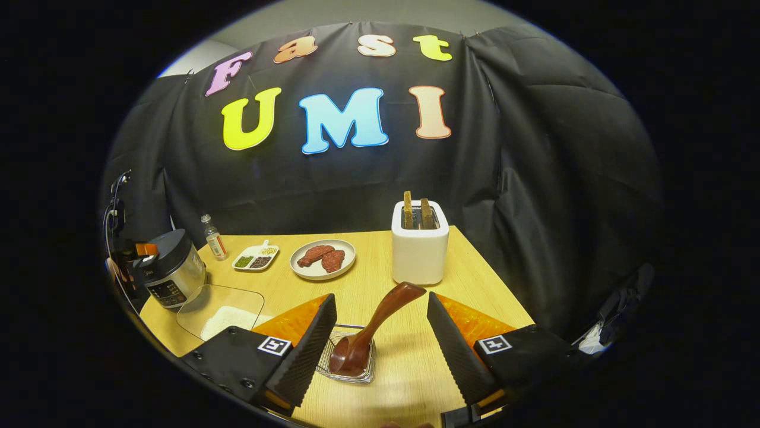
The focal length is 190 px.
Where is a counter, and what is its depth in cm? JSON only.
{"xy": [475, 279], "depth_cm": 40.5}
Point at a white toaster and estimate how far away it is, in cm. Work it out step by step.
Location: (420, 246)
Edges: (392, 242), (447, 242)
Apparent span = 447 - 392 = 55 px
Actual span: about 11.3 cm
Depth = focal length * actual span / apparent span = 190 * 11.3 / 55 = 39.0 cm
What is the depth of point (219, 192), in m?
0.69
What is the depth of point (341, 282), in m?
0.45
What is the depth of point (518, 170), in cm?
67.7
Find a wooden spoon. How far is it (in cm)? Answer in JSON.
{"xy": [374, 327], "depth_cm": 18.7}
